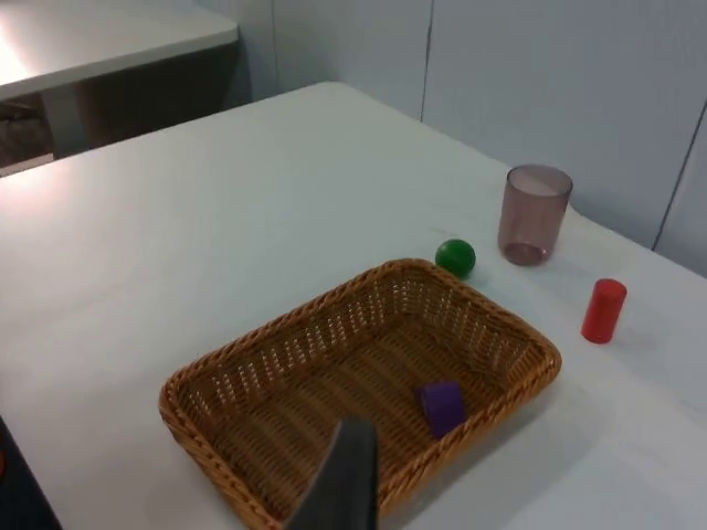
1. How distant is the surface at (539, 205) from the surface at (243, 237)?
337 mm
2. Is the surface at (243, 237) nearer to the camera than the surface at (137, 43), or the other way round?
the surface at (243, 237)
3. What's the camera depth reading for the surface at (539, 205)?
715 mm
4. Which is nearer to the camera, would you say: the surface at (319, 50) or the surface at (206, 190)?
the surface at (206, 190)
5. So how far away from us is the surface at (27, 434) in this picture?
556 mm
